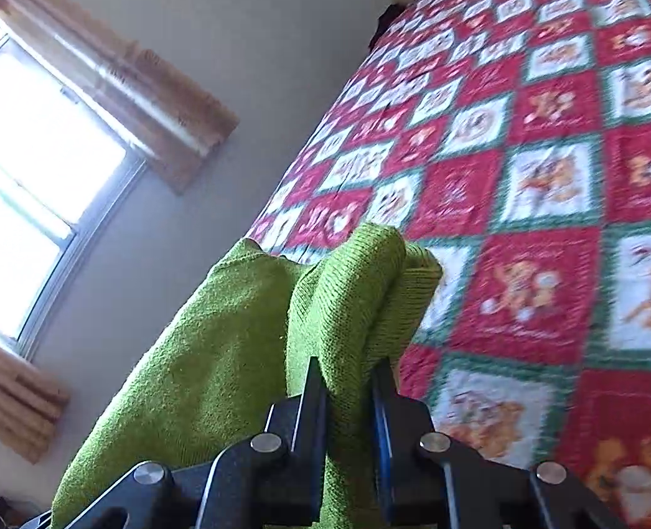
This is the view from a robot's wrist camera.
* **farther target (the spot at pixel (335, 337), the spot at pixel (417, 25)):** The spot at pixel (417, 25)
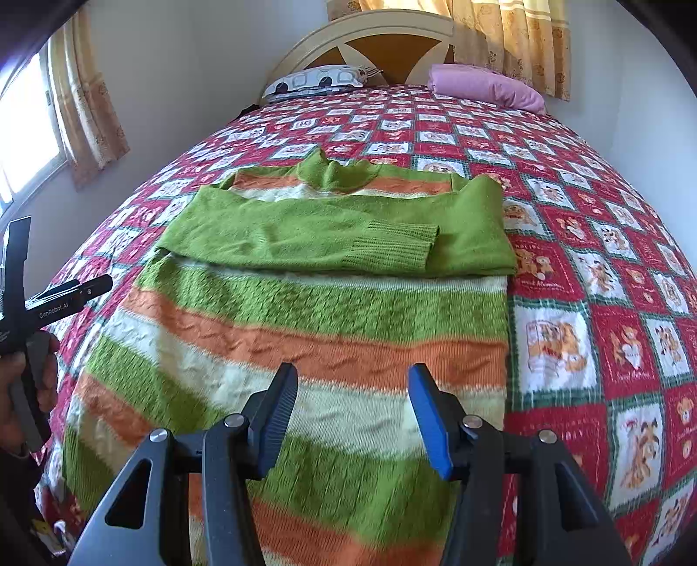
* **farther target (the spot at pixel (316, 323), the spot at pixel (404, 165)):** The spot at pixel (404, 165)
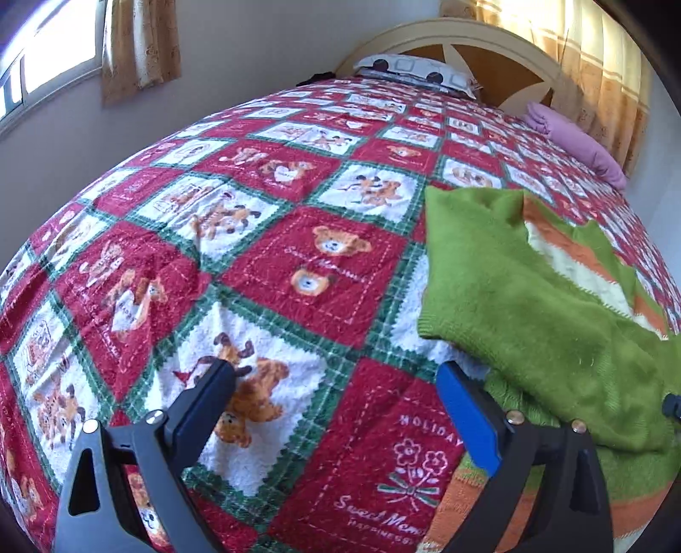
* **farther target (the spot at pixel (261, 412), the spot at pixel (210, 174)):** The spot at pixel (210, 174)
